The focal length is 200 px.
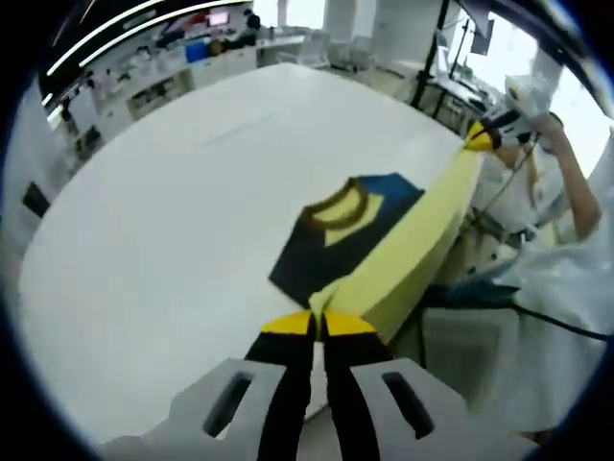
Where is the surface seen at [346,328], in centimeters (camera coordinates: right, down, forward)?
(1.6, 5.1, 9.1)

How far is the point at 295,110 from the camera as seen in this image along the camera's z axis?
556 mm

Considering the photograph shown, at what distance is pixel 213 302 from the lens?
0.826ft

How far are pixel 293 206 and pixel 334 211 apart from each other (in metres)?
0.072

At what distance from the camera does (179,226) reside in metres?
0.315

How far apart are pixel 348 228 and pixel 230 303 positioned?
21.7cm

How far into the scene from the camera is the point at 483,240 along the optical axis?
1.200m

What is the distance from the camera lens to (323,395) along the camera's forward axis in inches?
7.58

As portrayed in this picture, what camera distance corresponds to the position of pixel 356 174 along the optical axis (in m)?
0.406

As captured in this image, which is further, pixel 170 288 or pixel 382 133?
pixel 382 133

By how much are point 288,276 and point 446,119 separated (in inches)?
122.36

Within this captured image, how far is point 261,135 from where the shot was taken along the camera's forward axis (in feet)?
1.539

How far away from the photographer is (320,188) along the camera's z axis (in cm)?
37.8

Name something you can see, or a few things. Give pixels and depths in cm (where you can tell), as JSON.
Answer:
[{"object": "yellow garment", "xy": [404, 245]}, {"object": "brown neckline", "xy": [336, 206], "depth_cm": 35.4}, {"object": "white table", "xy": [192, 220], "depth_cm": 32.4}]

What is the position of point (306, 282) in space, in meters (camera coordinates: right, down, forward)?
(-0.012, 0.079, 0.277)

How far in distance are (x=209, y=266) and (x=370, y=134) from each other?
19.33 inches

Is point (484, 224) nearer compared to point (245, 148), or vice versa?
point (245, 148)

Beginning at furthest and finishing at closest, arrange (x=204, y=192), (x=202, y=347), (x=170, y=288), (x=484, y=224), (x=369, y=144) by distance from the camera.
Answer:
(x=484, y=224) > (x=369, y=144) > (x=204, y=192) > (x=170, y=288) > (x=202, y=347)
